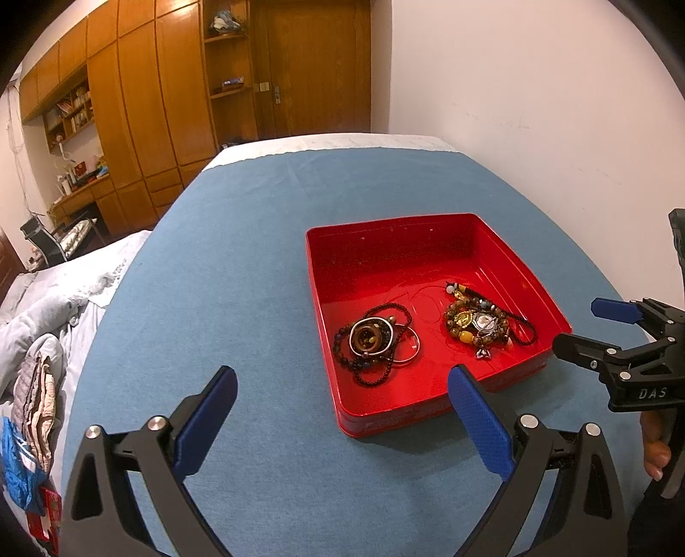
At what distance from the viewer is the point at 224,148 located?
171.3cm

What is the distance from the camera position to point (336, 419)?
0.216 metres

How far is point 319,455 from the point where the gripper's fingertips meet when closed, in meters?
0.124

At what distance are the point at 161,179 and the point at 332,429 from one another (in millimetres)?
2319

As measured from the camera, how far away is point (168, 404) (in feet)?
0.711

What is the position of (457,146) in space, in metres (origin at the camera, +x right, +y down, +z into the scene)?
(0.513, -0.633, 0.956)

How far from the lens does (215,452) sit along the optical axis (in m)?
0.188

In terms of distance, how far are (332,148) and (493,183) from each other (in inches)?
21.09

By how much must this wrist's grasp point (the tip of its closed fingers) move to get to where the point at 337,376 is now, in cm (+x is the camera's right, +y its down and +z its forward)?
(-0.4, 4.9, 11.5)

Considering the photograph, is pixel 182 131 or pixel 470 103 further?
pixel 182 131

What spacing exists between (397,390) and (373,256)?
0.185 metres

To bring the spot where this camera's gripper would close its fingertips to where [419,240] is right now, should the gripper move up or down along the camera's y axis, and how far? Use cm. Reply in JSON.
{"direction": "up", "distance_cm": 10.4}

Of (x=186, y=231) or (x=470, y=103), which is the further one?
(x=470, y=103)

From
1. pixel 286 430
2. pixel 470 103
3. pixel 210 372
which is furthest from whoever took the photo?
pixel 470 103

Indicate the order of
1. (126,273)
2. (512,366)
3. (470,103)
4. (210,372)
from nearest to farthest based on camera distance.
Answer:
(512,366)
(210,372)
(126,273)
(470,103)

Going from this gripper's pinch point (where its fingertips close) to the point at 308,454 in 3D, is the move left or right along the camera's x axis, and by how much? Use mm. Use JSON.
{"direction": "left", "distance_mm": 29}

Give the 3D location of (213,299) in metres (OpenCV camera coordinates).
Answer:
(-0.170, 0.013, 0.321)

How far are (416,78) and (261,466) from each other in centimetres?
172.8

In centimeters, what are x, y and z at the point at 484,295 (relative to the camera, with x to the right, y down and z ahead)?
(19.3, 0.7, 31.8)

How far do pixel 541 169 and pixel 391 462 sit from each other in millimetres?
816

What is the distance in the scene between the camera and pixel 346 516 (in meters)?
0.153

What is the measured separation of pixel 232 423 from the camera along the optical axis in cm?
21.1

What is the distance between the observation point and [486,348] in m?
0.260

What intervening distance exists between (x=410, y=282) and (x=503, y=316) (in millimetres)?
130

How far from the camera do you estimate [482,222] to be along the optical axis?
1.073 feet

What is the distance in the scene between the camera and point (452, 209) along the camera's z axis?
1.593ft

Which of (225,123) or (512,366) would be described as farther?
(225,123)
